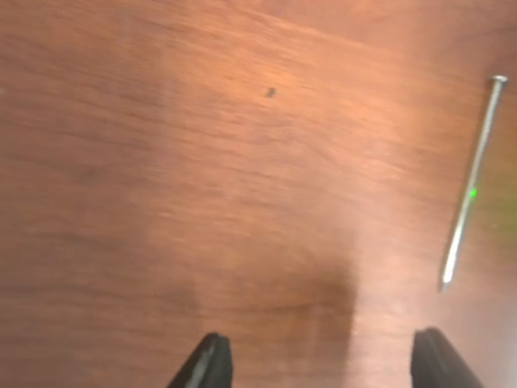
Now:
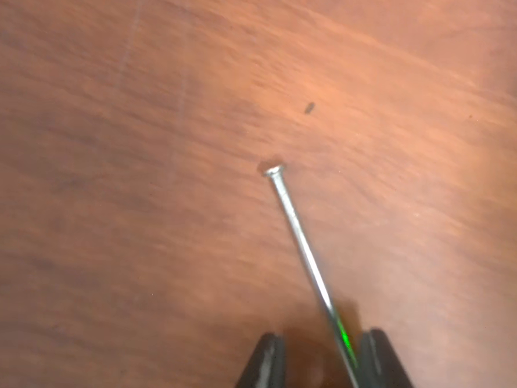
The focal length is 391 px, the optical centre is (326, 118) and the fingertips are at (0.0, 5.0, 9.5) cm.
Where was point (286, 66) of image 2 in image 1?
[249, 61]
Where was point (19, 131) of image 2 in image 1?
[42, 137]
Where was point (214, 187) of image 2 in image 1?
[201, 163]
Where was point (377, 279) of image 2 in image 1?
[338, 220]
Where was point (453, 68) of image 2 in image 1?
[384, 47]
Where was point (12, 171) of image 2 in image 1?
[40, 169]
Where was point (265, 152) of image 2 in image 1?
[239, 131]
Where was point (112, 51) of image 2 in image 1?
[108, 65]
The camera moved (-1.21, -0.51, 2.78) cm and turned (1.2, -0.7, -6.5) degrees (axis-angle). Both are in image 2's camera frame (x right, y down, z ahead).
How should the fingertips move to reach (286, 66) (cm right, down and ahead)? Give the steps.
In image 1: (249, 61)
Lens distortion: small
Corrected for the turn = (249, 61) rotated by (-1.2, 0.7, 6.5) degrees = (261, 61)
Parallax in x = 261 − 286 = -25 px
Pixels from centre = 261 − 326 = -65 px
Depth = (focal length × move right − pixels from centre × move ahead) / parallax = (391 × (-1.21) − (-65) × 2.78) / (-25) = (-473.11 − (-180.7)) / (-25) = -292.41 / (-25) = 11.7 cm
Right of the camera = (x − centre x) × depth / focal length = (286 − 326) × 11.7 / 391 = -1.2 cm
Down from the camera = (y − centre y) × depth / focal length = (66 − 118) × 11.7 / 391 = -1.6 cm
Offset = (right, down, depth) − fingertips = (-1.2, -1.6, 11.7) − (0.0, 5.0, 9.5) = (-1.2, -6.6, 2.2) cm
Is that point where the fingertips would close? no
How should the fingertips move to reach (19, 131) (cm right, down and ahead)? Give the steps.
In image 1: (42, 137)
Lens distortion: small
Corrected for the turn = (42, 137) rotated by (-1.2, 0.7, 6.5) degrees = (48, 113)
Parallax in x = 48 − 19 = 29 px
Pixels from centre = 48 − 326 = -278 px
Depth = (focal length × move right − pixels from centre × move ahead) / parallax = (391 × (-1.21) − (-278) × 2.78) / 29 = (-473.11 − (-772.84)) / 29 = 299.73 / 29 = 10.3 cm
Right of the camera = (x − centre x) × depth / focal length = (19 − 326) × 10.3 / 391 = -8.1 cm
Down from the camera = (y − centre y) × depth / focal length = (131 − 118) × 10.3 / 391 = 0.3 cm
Offset = (right, down, depth) − fingertips = (-8.1, 0.3, 10.3) − (0.0, 5.0, 9.5) = (-8.1, -4.7, 0.8) cm
Is that point where the fingertips would close? no
